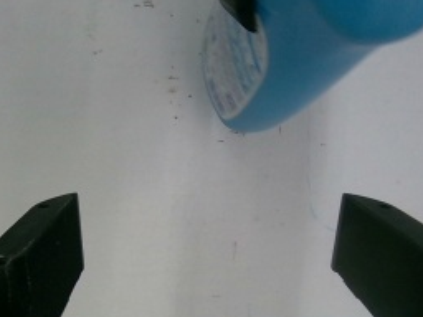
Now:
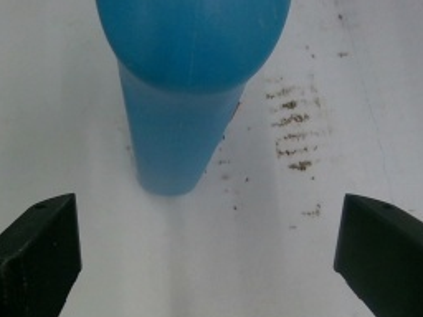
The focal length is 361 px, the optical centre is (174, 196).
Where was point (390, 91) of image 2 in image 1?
hidden
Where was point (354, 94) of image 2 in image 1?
hidden
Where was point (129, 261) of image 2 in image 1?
[85, 144]
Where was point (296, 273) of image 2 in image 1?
[218, 176]
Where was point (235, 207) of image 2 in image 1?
[178, 115]
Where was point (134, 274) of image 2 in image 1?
[87, 155]
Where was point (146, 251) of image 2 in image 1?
[99, 139]
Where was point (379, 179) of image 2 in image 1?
[304, 113]
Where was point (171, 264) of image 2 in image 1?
[118, 152]
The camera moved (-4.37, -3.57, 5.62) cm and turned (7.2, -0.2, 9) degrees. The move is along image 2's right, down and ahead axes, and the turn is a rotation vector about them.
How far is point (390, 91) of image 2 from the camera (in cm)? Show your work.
Match in image 1: hidden, so can't triangulate
Estimated depth ≈ 26.5 cm
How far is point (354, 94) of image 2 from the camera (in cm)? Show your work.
Match in image 1: hidden, so can't triangulate
Estimated depth ≈ 26.3 cm
